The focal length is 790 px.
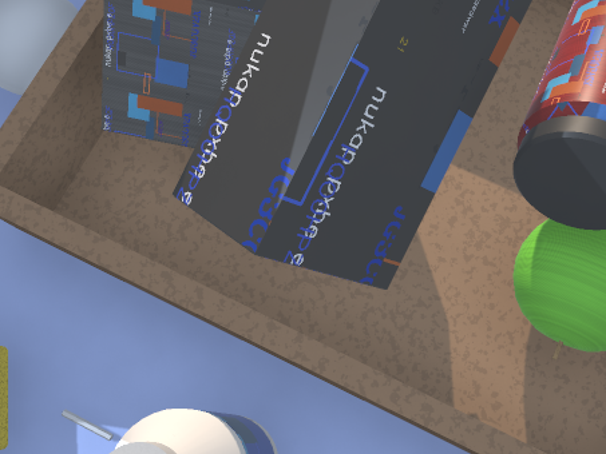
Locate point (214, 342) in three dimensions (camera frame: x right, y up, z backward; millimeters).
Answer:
(-51, -68, -478)

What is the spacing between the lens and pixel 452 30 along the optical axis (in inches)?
13.52

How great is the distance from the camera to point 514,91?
49.6 cm

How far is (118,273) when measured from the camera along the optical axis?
0.416 m

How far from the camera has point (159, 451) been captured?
292 millimetres

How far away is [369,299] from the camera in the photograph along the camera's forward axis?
47.2cm

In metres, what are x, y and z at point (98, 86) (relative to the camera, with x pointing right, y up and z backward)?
(-0.121, 0.084, -0.484)

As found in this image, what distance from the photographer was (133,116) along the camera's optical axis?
0.453 m

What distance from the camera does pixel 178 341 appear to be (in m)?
0.480

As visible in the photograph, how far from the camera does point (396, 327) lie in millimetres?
466
